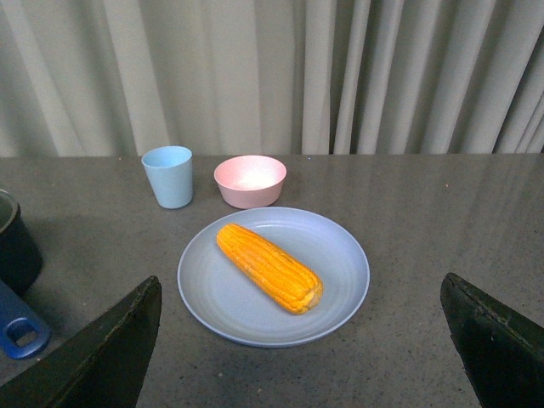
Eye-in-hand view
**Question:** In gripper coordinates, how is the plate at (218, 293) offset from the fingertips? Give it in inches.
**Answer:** Left: 2.8 inches; down: 8.2 inches; forward: 8.2 inches.

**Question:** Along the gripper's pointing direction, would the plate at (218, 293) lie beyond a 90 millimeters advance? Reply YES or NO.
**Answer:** YES.

